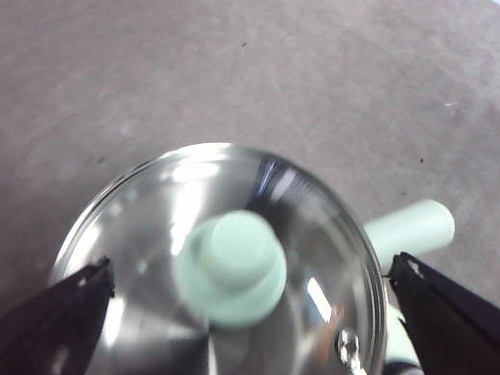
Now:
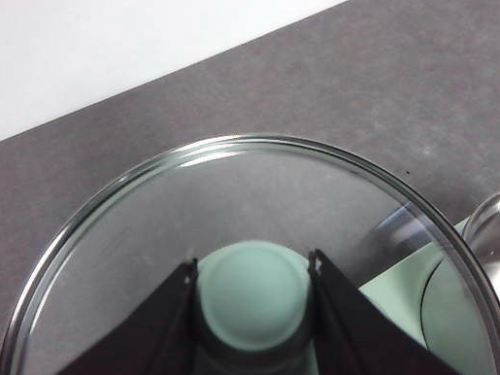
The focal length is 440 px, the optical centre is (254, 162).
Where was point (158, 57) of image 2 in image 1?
out of view
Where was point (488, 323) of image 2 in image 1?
moved
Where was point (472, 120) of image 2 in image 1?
[176, 85]
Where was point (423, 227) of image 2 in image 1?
moved
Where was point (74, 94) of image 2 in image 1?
out of view
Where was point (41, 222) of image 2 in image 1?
out of view
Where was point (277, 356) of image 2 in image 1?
moved
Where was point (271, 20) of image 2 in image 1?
out of view
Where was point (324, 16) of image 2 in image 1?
out of view
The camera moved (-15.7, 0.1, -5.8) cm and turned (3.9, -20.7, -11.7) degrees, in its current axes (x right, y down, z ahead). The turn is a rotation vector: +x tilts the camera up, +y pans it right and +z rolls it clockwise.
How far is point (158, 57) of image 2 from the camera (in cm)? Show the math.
Same point in image 1: out of view, so can't triangulate
Estimated depth ~ 56.0 cm
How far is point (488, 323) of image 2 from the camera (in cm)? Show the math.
Same point in image 1: it moved, so can't triangulate
Estimated depth ~ 13.8 cm
